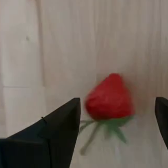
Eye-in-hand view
<question>What's the left-right separation from the fingertips to the strawberry at (109, 98)? Roughly is fine.</question>
<answer>About 6 mm left, I think.</answer>
